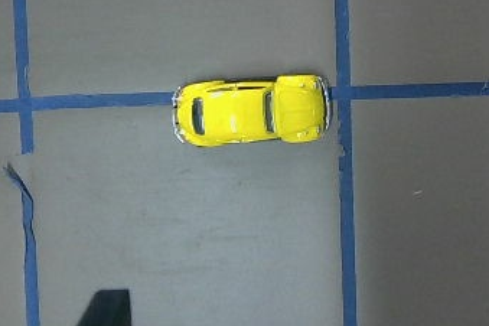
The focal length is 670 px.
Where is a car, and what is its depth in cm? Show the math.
Location: (248, 111)
Edge pixels: (173, 115), (331, 106)
Apparent size = √((331 - 173)² + (115 - 106)²) = 158 px
Actual size ≈ 11.4 cm
Depth = focal length × actual size / apparent size = 670 × 11.4 / 158 = 48.3 cm
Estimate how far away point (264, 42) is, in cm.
49.5
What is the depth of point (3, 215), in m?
0.510
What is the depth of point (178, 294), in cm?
50.3
